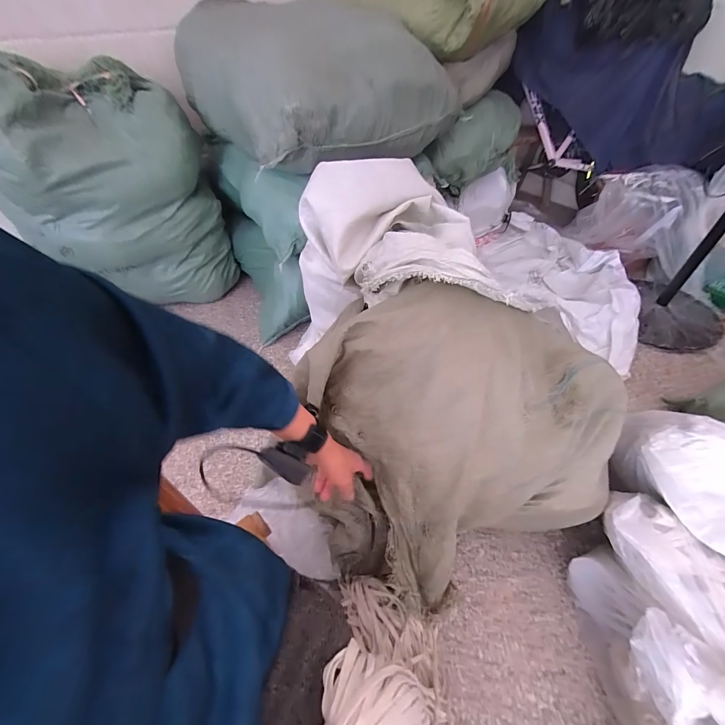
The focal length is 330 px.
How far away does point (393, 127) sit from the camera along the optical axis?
89.8cm

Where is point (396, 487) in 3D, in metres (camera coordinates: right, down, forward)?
(0.054, 0.201, 0.533)

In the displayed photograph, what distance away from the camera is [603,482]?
60.4 cm

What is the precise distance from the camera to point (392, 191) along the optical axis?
0.71 m

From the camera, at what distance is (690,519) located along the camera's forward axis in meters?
0.54

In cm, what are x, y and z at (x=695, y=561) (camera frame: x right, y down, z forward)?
(53.5, 31.9, 53.2)

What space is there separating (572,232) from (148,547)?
1.75 m

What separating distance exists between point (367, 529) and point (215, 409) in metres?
0.42

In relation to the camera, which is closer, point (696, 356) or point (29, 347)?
point (29, 347)

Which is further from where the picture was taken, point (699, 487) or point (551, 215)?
point (551, 215)

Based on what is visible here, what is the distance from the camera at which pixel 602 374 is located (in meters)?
0.65

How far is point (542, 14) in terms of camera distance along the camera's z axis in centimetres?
114.3

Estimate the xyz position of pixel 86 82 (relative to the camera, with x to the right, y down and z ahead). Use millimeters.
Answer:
(-839, -850, 1006)

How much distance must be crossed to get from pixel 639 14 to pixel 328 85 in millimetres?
1267

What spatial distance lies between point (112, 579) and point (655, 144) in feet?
6.47

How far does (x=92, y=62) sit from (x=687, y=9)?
190.8 centimetres

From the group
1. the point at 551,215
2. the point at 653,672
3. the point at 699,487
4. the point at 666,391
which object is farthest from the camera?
the point at 551,215

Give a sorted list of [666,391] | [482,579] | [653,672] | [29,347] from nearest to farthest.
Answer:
[29,347]
[653,672]
[482,579]
[666,391]

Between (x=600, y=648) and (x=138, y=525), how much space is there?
33.56 inches

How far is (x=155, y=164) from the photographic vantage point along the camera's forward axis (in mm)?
997

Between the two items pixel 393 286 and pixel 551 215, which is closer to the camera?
pixel 393 286

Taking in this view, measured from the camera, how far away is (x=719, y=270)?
116.9 centimetres

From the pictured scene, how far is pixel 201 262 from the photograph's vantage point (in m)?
1.27
